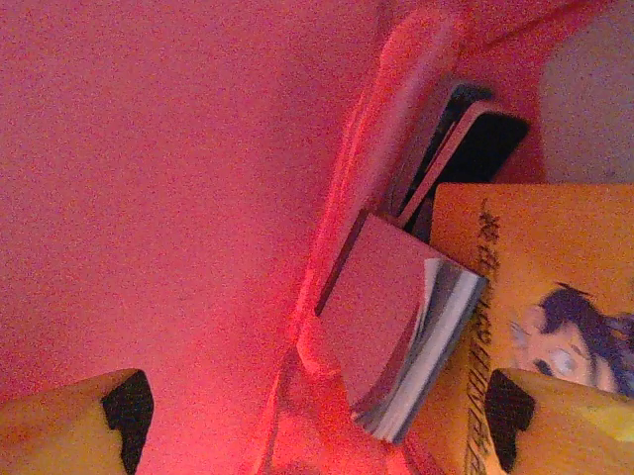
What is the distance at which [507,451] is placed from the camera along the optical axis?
8.5 cm

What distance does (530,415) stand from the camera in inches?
2.98

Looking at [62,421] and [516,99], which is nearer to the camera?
[62,421]

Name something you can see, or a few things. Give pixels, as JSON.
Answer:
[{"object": "yellow book", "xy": [535, 287]}, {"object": "small thick book", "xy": [396, 328]}]

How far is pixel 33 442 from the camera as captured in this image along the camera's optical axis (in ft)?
0.200

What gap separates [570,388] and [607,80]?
10.4 centimetres

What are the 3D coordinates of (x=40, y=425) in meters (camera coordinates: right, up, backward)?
(-0.049, -0.032, -0.068)

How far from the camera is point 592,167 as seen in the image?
0.412 feet

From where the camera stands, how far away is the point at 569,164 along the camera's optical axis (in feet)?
0.434

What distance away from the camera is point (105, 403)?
7.6 centimetres

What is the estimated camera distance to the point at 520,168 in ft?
0.485

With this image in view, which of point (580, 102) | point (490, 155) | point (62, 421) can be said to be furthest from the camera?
point (490, 155)

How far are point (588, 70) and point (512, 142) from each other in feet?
0.105

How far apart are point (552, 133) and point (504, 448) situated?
0.109 metres

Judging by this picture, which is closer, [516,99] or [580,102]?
[580,102]

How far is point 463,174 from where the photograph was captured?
15.6 centimetres

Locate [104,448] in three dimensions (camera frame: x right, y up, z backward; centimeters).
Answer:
(-4.2, -4.1, -7.6)
